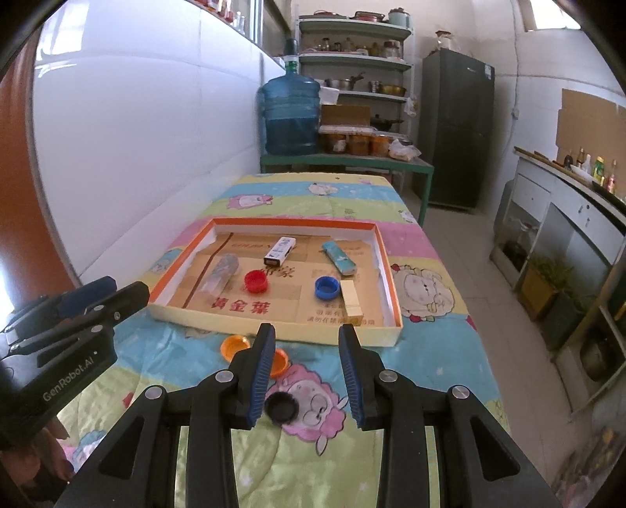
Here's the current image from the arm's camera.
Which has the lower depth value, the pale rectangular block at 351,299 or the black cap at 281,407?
The black cap
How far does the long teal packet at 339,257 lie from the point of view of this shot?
~34.5 centimeters
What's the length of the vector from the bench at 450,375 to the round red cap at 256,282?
~26.3 centimeters
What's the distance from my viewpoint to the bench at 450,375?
~20.5 centimeters
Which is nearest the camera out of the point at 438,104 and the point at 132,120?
The point at 132,120
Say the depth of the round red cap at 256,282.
~31.5 centimeters
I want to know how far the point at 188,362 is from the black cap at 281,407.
~11.4 centimeters
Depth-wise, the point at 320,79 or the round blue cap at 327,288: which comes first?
The round blue cap at 327,288
